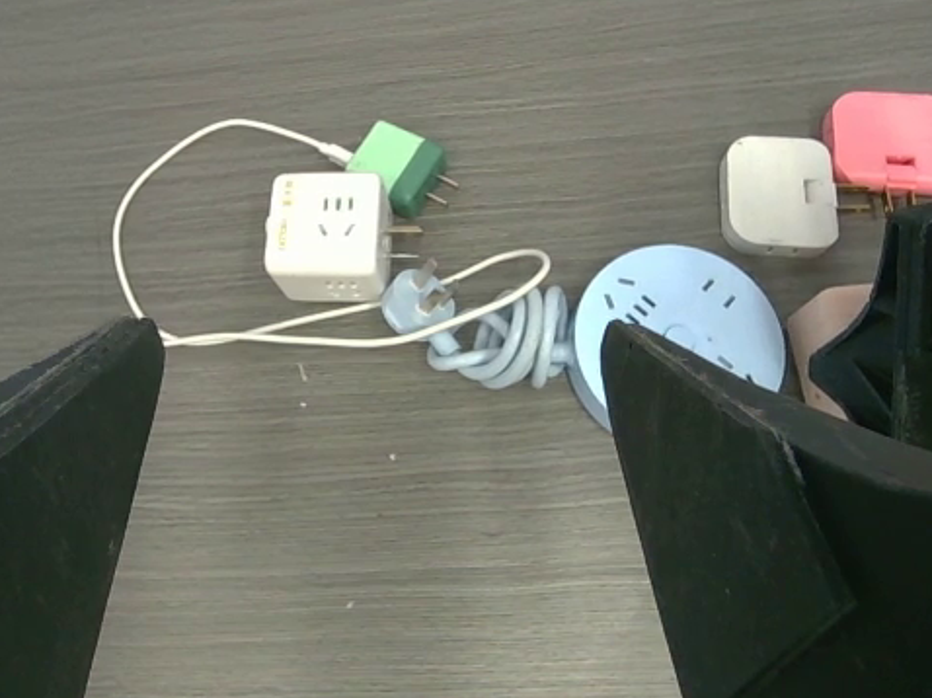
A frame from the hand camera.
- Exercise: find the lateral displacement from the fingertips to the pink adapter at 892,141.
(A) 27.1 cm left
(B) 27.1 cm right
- B
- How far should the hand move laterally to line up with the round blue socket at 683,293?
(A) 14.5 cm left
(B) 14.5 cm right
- B
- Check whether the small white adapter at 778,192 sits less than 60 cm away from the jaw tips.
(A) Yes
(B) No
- A
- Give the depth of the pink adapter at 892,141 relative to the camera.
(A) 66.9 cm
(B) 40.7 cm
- B
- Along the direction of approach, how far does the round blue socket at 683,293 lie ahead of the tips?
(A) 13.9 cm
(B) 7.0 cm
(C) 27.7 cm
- A
